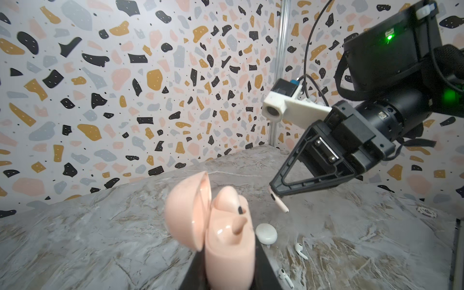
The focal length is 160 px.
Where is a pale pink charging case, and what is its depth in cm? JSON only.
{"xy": [226, 232], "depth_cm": 6.9}
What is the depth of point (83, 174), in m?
0.527
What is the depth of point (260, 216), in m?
0.444
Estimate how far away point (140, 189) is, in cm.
55.4
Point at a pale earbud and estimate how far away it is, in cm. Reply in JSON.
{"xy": [298, 247], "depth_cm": 36.1}
